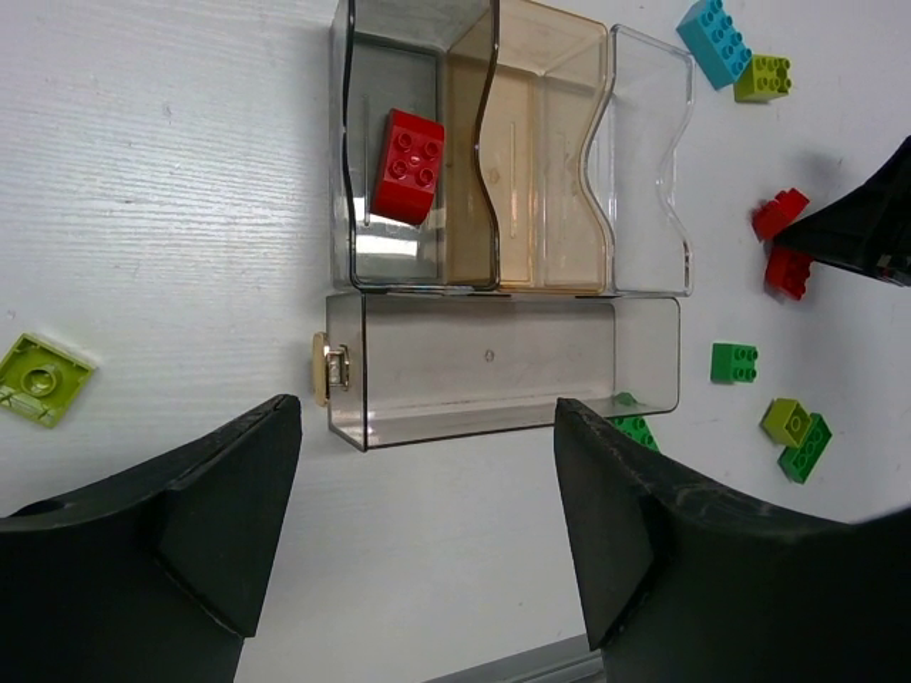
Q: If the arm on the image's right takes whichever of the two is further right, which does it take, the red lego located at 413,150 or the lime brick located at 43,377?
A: The red lego
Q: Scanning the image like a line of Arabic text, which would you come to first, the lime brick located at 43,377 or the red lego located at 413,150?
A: The red lego
